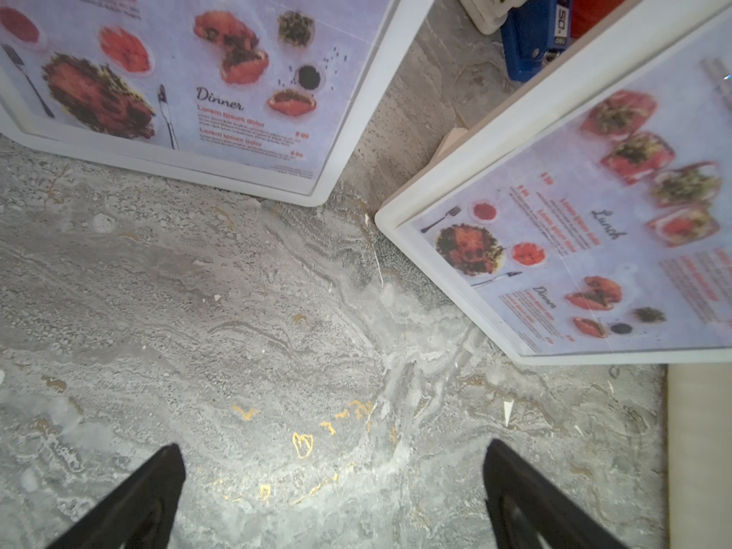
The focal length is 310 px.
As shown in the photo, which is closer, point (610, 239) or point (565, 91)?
point (565, 91)

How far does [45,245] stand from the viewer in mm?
142

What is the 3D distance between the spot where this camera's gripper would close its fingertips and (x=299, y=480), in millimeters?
120

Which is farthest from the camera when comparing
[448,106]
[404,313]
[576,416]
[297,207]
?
[576,416]

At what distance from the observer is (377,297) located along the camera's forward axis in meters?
0.218

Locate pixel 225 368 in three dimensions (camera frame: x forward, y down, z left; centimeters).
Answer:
(17.4, 5.3, 8.4)

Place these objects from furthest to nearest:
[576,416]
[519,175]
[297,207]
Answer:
1. [576,416]
2. [297,207]
3. [519,175]

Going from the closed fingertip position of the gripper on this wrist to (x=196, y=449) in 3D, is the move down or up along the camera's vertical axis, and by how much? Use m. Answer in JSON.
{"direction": "down", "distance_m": 0.041}

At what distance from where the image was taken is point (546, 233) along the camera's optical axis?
0.170 metres

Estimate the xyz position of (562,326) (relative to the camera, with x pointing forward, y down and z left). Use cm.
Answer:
(21.7, 3.2, -12.7)

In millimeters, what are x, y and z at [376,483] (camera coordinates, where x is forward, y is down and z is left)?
(208, 133, -6)

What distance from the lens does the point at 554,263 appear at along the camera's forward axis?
0.598 ft

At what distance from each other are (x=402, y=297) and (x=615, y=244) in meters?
0.116

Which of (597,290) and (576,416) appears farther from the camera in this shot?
(576,416)

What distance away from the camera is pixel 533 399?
0.888 feet

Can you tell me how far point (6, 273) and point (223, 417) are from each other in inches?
5.12

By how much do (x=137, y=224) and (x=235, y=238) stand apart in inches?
2.07

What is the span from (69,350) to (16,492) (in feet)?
0.220

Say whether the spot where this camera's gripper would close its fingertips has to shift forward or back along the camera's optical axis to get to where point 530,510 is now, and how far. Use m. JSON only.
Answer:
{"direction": "back", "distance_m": 0.018}

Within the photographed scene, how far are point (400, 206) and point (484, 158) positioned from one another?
0.175 feet

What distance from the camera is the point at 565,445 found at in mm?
282

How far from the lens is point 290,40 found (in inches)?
4.26

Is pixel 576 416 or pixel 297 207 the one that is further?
pixel 576 416

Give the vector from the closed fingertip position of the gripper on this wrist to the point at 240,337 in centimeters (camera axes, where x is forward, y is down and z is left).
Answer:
(8.5, -1.6, 6.5)

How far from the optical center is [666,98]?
0.115m

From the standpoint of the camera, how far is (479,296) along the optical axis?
8.81 inches

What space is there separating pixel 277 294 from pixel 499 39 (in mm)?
277
